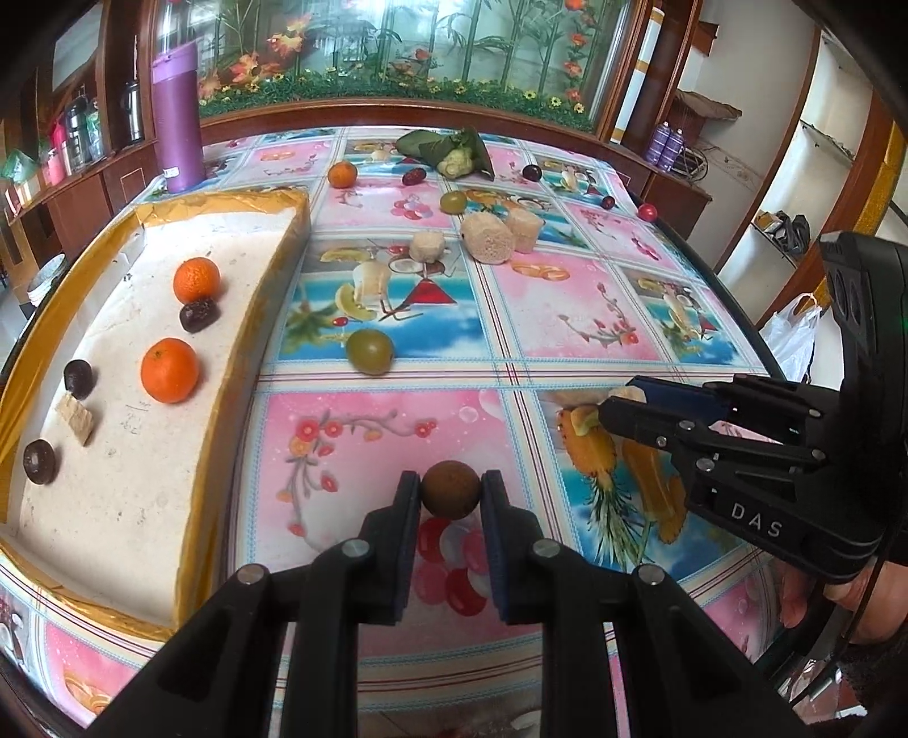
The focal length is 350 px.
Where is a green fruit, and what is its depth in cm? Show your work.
Location: (370, 352)
Endpoints: (345, 352), (394, 352)
Apparent span = 394 - 345 = 49 px
Physical span ≈ 2.5 cm
Distance from the camera = focal length × physical span / apparent span = 350 × 2.5 / 49 = 17.9 cm
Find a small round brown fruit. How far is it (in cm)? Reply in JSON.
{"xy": [450, 490], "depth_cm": 10.9}
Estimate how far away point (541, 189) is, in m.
0.404
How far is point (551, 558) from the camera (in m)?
0.073
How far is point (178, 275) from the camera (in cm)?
16.3
